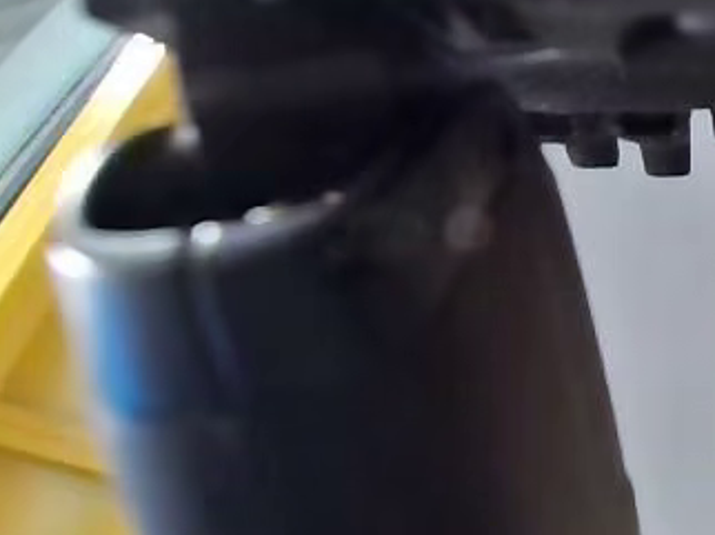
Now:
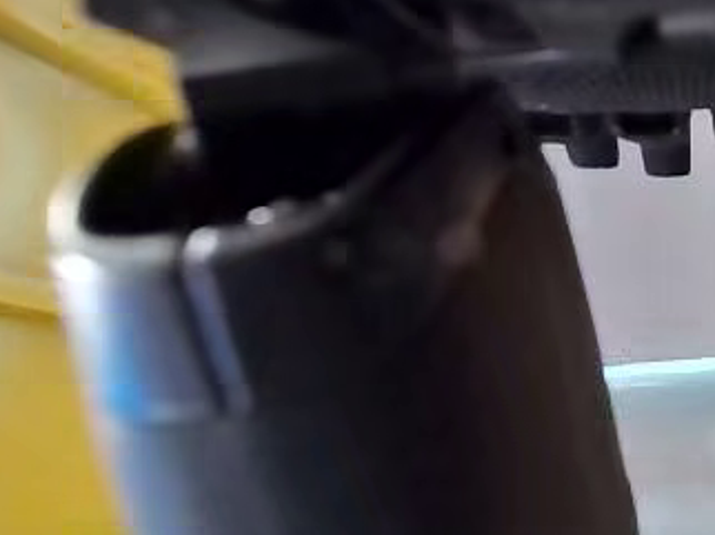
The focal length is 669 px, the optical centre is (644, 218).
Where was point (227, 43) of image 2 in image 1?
moved
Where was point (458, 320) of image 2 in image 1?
on the gripper
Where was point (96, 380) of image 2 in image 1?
on the gripper
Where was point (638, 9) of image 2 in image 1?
on the gripper
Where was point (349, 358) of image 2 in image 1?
on the gripper
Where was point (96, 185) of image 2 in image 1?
on the gripper
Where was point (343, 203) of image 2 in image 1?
on the gripper
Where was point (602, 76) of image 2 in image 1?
on the gripper
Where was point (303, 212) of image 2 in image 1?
on the gripper
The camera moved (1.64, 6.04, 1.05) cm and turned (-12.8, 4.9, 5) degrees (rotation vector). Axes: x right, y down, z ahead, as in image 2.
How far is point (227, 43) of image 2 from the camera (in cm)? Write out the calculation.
Match in image 1: it moved, so can't triangulate
Estimated depth ~ 5.8 cm
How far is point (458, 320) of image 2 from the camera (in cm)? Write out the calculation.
Match in image 1: it moves with the camera, so can't triangulate
Estimated depth ~ 5.8 cm
